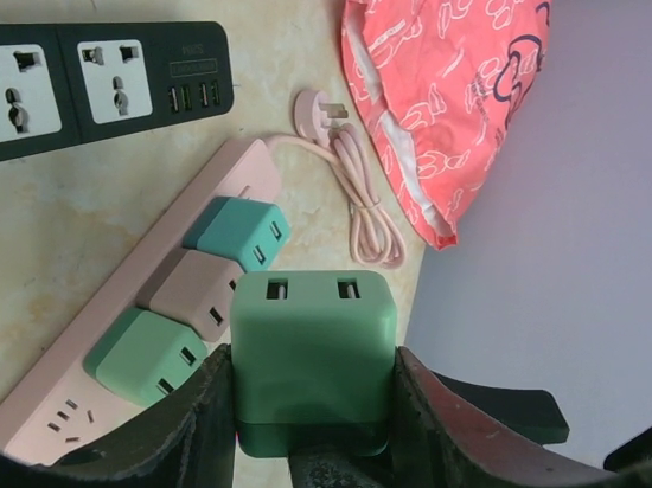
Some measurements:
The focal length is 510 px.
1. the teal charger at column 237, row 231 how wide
5.0 centimetres.
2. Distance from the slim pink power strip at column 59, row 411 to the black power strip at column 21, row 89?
14.6 centimetres.
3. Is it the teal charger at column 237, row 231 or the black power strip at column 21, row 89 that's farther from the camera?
The teal charger.
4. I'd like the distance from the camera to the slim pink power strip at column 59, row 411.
24.6 centimetres.
